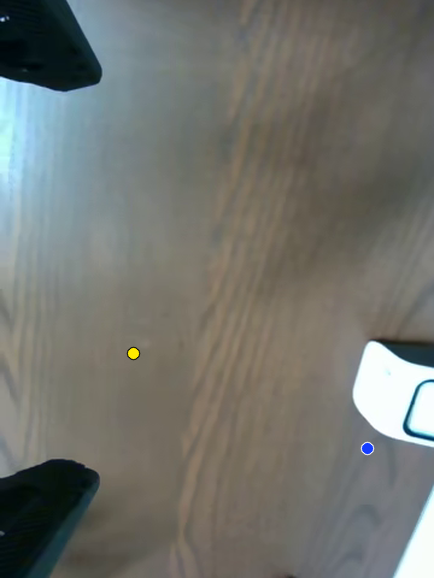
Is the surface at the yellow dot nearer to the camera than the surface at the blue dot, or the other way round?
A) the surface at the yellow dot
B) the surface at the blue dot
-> A
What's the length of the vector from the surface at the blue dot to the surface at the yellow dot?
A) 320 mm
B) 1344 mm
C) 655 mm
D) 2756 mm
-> A
